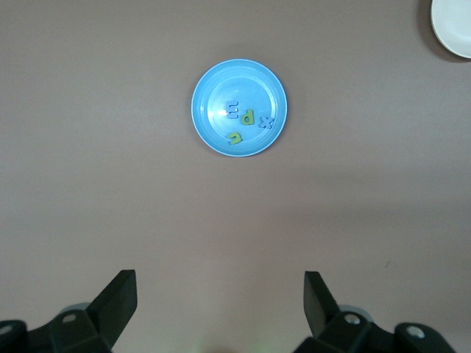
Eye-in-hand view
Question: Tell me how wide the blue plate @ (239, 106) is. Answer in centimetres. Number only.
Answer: 20

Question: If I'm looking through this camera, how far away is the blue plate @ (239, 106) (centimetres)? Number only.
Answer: 61

